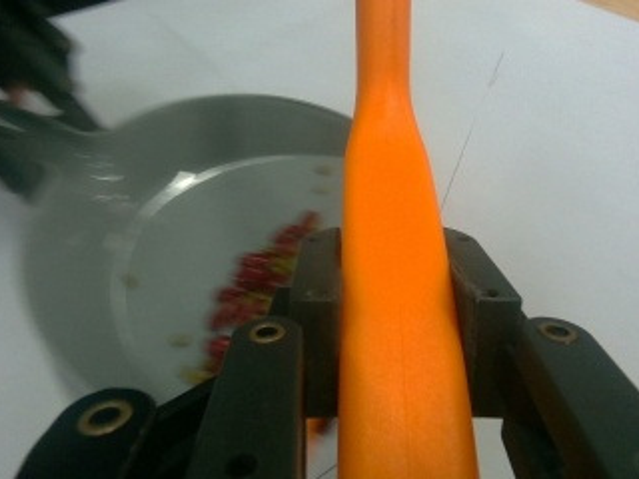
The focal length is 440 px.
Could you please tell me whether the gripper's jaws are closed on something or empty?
Closed on something
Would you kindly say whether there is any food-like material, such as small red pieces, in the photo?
Yes, there are small red pieces in view.
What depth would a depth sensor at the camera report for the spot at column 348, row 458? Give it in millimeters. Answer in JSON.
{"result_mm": 67}
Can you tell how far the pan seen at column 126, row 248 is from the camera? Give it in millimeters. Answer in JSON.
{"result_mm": 232}
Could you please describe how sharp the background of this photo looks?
Somewhat blurry
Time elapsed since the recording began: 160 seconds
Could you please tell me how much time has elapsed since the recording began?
160 seconds have elapsed since the recording began.
